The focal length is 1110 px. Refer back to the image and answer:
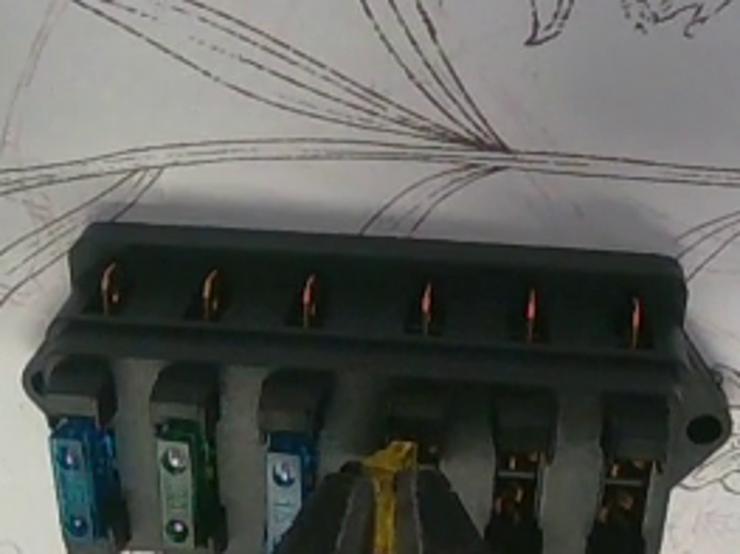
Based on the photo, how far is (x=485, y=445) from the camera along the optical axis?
15.5 cm

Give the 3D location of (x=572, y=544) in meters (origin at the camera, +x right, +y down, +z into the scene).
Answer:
(0.030, 0.040, 0.161)

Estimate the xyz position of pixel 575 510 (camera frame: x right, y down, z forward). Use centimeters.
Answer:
(3.0, 3.4, 15.8)

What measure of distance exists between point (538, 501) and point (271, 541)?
0.130ft

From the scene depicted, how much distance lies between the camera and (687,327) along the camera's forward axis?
0.174m

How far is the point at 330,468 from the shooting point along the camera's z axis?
6.25 inches

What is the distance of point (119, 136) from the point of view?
0.172 m

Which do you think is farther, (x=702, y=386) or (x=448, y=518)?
(x=702, y=386)

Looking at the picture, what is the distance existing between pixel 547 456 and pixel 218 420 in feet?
0.154

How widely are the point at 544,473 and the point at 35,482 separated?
0.321ft

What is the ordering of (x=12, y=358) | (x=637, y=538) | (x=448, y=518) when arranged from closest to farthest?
(x=448, y=518)
(x=637, y=538)
(x=12, y=358)

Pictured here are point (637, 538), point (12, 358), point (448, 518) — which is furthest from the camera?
point (12, 358)

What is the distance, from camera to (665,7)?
0.508 ft

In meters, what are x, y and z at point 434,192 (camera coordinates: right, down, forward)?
(0.010, -0.013, 0.170)

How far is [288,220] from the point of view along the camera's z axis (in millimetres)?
174

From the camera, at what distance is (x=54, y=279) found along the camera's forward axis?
0.183 m

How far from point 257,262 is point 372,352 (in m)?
0.024

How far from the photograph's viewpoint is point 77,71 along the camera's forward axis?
168 millimetres

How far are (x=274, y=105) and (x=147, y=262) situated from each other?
0.100 ft

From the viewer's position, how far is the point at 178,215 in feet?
0.577

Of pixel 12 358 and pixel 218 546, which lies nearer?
pixel 218 546
